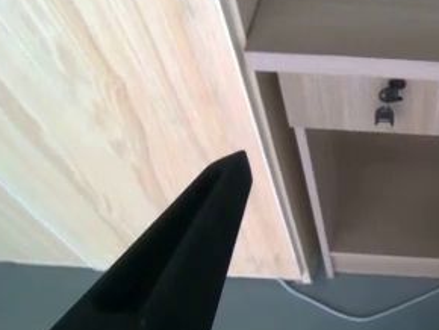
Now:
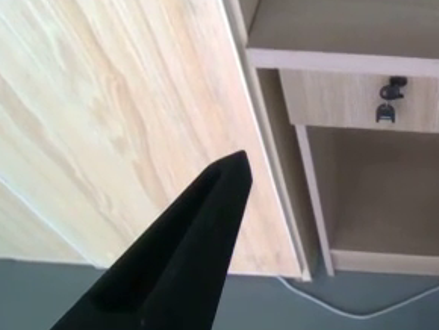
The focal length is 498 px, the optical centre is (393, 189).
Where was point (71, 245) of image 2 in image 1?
[70, 248]
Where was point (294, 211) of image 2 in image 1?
[293, 213]
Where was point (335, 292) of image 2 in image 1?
[335, 295]
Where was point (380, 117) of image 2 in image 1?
[379, 119]
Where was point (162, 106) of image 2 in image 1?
[161, 109]
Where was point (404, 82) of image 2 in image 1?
[403, 85]
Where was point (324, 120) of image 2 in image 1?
[323, 122]
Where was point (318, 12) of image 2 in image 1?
[317, 15]
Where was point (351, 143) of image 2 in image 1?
[351, 145]
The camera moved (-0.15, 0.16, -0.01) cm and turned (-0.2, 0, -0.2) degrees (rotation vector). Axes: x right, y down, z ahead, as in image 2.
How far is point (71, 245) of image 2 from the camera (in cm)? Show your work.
Same point in image 1: (70, 248)
Lens distortion: small
Without the rotation = (70, 248) rotated by (0.2, 0, 0.2) degrees = (70, 245)
Disparity in x = 70 - 71 = -1 px, too small to triangulate
Depth by eye ~ 101.3 cm
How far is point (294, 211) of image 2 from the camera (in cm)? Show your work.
Same point in image 1: (293, 213)
Lens distortion: small
Without the rotation = (293, 213) rotated by (0.2, 0, 0.2) degrees = (293, 211)
Disparity in x = 293 - 294 = -1 px, too small to triangulate
Depth by eye ~ 88.1 cm
